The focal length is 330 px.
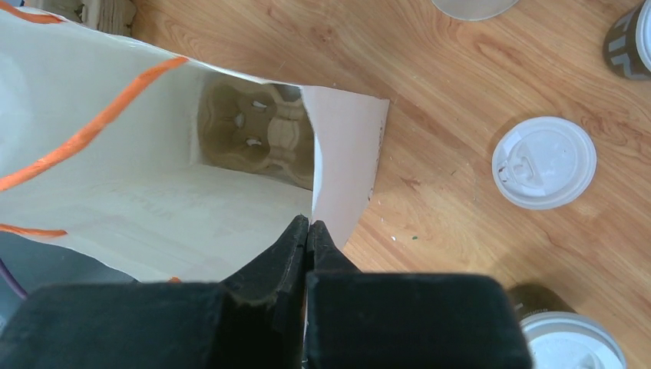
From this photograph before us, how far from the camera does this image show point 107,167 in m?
0.28

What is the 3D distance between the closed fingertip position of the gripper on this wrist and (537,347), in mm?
258

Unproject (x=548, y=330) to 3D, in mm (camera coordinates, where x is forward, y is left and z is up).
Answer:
(273, -189, -124)

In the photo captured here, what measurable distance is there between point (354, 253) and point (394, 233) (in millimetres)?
58

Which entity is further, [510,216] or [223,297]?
[510,216]

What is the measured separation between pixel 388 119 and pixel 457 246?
0.17 meters

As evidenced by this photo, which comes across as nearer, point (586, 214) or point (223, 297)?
point (223, 297)

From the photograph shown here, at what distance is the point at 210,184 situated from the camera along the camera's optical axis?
0.34 metres

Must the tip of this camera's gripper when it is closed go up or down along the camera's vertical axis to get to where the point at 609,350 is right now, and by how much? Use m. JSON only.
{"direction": "down", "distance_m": 0.115}

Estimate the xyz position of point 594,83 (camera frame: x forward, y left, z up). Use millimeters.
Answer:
(314, -262, 95)

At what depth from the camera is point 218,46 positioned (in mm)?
413

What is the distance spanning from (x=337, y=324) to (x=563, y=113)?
0.39 m

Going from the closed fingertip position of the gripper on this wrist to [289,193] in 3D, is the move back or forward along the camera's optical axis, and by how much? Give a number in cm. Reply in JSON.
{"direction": "forward", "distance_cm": 20.1}

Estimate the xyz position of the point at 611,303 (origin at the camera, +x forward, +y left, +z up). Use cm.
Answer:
(34.7, -30.7, -12.8)

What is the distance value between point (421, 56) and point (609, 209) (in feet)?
0.81

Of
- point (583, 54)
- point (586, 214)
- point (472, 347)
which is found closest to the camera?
point (472, 347)

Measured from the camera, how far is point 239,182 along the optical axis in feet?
1.17

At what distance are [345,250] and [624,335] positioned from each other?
0.31 meters

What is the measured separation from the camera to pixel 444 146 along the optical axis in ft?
1.19

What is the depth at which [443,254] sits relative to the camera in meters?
0.39

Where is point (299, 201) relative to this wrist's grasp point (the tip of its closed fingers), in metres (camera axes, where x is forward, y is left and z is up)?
(0.183, 0.017, -0.001)

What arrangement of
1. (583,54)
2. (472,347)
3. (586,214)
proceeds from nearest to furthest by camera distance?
(472,347) → (583,54) → (586,214)

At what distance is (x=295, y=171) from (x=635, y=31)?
1.041ft

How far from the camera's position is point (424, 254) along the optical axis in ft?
1.29

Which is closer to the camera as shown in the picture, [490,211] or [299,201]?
[299,201]

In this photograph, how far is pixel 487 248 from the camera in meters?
0.37

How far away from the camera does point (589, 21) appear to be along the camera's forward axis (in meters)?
0.31
